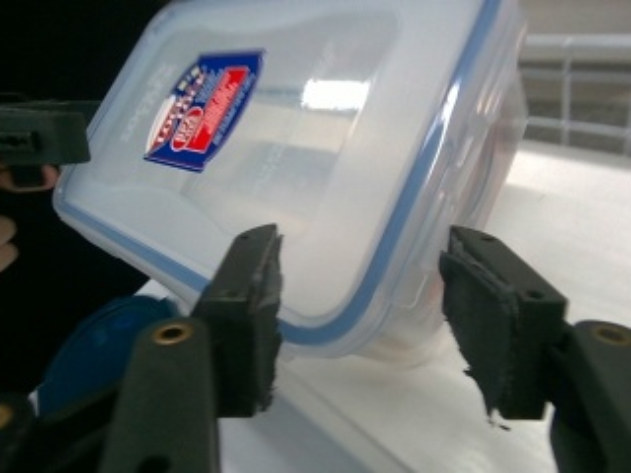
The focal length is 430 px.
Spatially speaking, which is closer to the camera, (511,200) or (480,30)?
(480,30)

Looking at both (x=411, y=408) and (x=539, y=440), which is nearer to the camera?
(x=539, y=440)

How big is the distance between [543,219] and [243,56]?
32.1 cm

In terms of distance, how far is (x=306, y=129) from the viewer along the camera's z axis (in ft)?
0.622

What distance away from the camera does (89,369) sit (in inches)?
16.88

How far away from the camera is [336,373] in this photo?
1.218ft

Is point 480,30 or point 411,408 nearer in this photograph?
point 480,30

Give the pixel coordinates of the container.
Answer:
[322, 168]

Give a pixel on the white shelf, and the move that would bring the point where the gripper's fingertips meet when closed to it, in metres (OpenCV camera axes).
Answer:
[618, 257], offset (0.247, 0.011, 0.244)

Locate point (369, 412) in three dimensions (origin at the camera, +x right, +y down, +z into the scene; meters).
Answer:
(0.043, 0.140, 0.337)

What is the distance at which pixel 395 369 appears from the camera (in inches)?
13.87

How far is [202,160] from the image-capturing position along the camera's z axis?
0.729 feet

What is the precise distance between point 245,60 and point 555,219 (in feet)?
1.065

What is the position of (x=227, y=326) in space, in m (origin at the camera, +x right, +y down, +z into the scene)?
(-0.014, 0.014, 0.069)

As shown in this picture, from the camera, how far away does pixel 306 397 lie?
1.207 feet

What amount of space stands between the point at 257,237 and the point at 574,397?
0.066 metres

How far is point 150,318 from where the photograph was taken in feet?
1.421

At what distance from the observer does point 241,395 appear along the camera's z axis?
0.236 ft

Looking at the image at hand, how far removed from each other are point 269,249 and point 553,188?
422mm
